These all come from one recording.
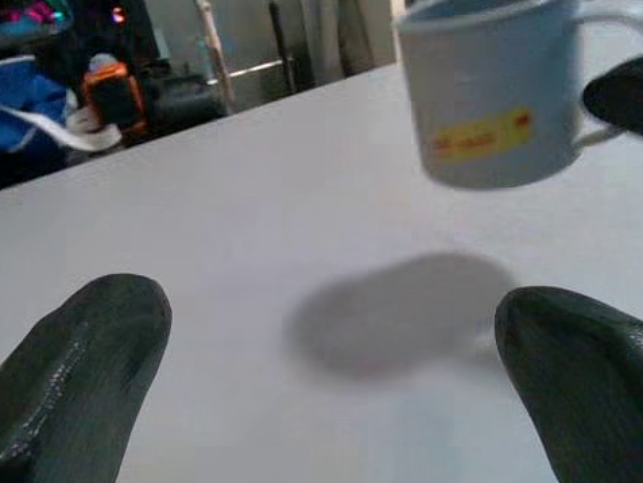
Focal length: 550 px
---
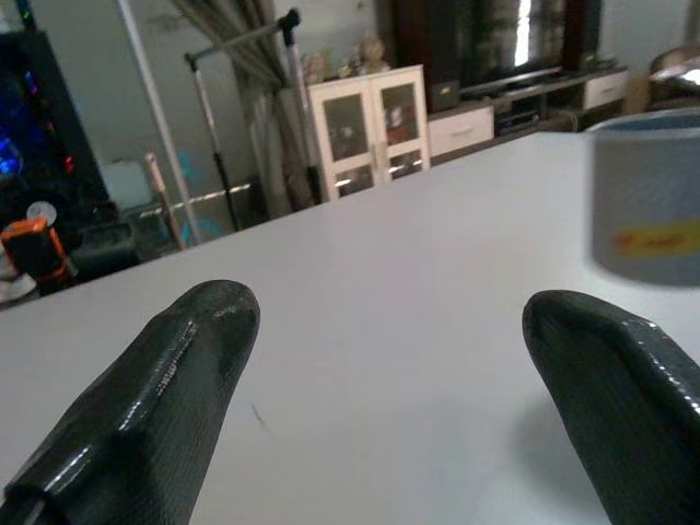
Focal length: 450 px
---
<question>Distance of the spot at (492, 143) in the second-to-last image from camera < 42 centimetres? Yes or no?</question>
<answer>yes</answer>
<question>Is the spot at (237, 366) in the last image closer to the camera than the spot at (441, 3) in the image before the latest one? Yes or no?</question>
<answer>yes</answer>
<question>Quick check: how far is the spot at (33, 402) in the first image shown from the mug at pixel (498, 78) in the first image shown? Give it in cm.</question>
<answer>22.8</answer>
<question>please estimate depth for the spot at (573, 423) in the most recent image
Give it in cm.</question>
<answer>8.5</answer>
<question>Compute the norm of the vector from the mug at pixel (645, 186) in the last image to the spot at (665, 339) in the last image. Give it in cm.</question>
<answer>18.1</answer>
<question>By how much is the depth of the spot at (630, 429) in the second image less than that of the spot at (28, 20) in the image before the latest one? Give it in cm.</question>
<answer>93.7</answer>
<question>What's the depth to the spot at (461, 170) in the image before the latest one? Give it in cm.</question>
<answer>26.9</answer>
